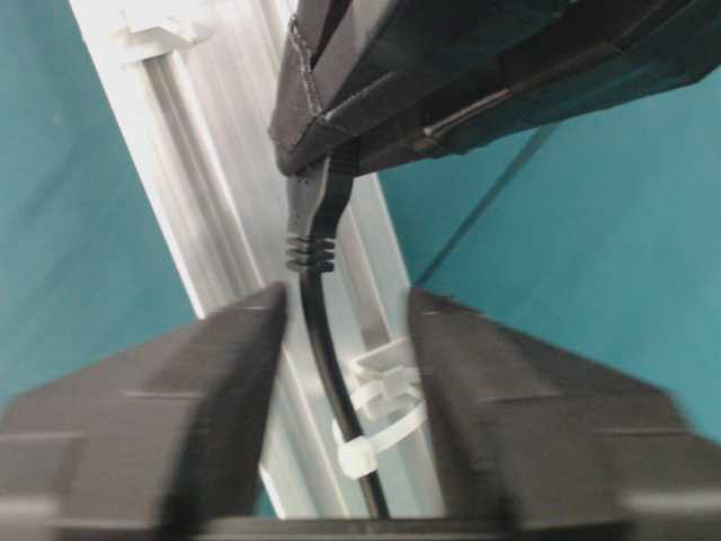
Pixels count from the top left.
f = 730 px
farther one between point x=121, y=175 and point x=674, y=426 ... Point x=121, y=175
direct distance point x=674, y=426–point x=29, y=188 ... 178 millimeters
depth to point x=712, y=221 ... 273 millimeters
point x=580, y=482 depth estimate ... 73 millimeters
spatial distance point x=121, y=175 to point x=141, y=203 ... 10 millimeters
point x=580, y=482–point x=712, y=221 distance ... 233 millimeters
